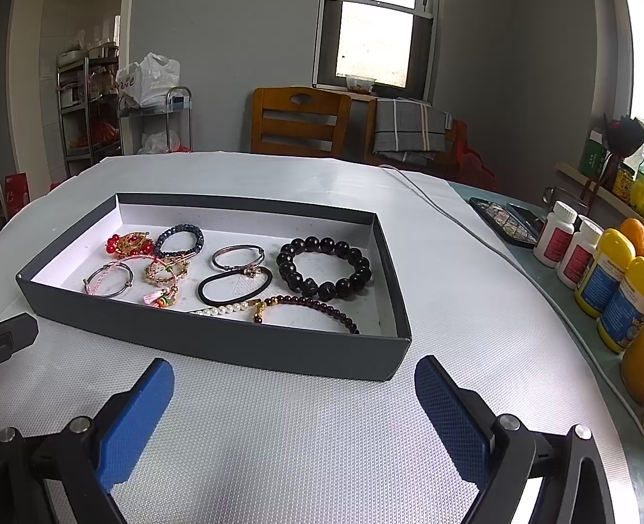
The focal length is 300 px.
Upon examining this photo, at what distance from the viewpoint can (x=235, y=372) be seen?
17.1 centimetres

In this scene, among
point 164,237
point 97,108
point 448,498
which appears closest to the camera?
point 448,498

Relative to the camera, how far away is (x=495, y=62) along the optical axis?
95.3cm

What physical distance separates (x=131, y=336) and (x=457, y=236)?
0.391 metres

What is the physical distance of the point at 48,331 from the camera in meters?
0.157

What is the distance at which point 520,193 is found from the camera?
3.197 feet

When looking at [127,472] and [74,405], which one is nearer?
[127,472]

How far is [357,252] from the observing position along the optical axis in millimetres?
280

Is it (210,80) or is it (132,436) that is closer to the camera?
(132,436)

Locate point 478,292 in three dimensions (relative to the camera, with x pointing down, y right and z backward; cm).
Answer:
(2.9, 16.3, -28.0)

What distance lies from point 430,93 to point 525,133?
1.556ft

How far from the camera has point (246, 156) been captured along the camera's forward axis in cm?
58.6

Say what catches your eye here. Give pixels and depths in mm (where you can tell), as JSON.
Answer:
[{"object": "black hair tie", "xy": [234, 287]}, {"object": "thin wire ring", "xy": [239, 256]}, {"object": "cable", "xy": [481, 240]}, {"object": "dark grey jewelry box", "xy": [217, 337], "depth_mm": 159}, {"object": "black bead bracelet", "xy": [324, 269]}, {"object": "dark flat case", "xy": [508, 220], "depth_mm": 461}]

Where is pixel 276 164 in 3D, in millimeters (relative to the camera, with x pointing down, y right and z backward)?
(-185, -83, -545)

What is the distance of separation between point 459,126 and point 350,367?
1.190 metres

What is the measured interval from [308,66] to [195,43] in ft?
1.720

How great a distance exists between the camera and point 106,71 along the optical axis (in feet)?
5.380

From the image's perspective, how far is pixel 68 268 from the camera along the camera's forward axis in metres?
0.212
